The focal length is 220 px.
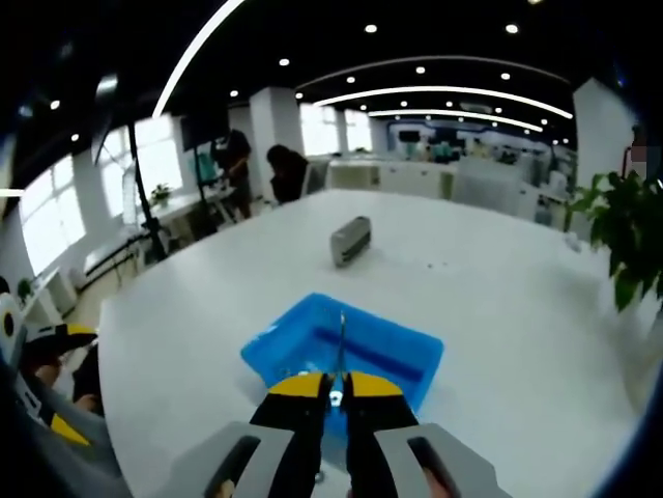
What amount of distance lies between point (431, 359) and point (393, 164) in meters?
2.615

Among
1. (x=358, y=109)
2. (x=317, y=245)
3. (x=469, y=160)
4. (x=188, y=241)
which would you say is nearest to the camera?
(x=317, y=245)

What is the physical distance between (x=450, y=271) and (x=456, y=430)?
0.301 metres

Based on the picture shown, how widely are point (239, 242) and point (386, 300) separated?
46.1 centimetres

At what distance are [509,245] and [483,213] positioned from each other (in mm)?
300

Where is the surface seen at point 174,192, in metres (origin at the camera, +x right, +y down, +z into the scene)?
(-2.957, -1.315, 3.112)

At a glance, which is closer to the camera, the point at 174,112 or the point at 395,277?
the point at 395,277

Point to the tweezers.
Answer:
(342,349)

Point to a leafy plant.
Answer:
[626, 243]

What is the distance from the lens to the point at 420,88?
3043 mm

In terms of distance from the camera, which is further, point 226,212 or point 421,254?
point 226,212

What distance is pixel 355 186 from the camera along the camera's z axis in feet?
11.568

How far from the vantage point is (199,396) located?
0.191 m

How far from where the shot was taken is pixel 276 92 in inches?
110.26

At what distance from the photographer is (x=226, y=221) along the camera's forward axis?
2103 mm

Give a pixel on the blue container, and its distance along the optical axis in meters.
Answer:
(300, 352), 0.253 meters

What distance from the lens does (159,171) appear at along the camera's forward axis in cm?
271.8

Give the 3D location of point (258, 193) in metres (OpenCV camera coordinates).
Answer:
(-1.534, -1.410, 4.074)

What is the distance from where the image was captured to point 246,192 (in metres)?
2.330

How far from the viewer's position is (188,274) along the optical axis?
1.500ft
